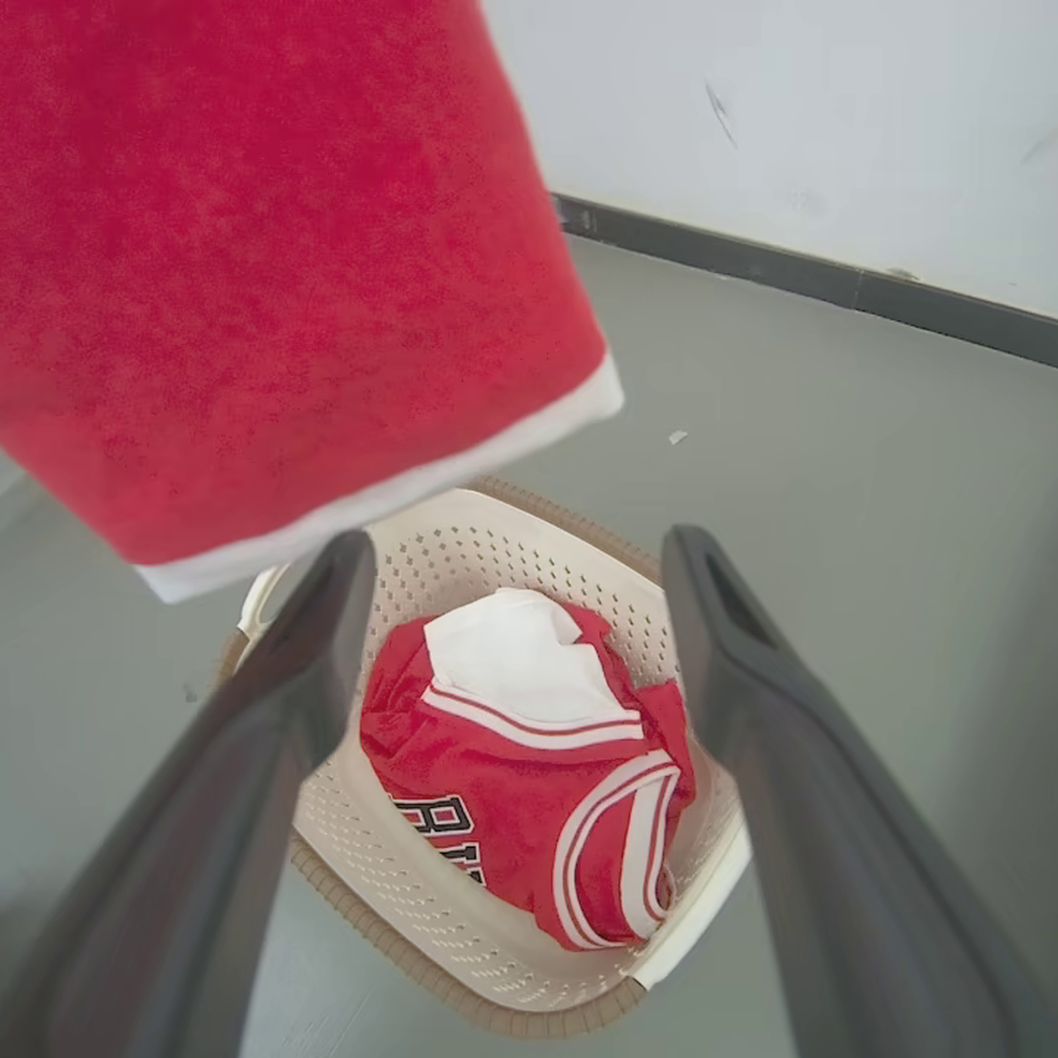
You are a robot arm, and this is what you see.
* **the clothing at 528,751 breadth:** 232 mm
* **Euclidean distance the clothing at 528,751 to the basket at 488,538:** 147 mm
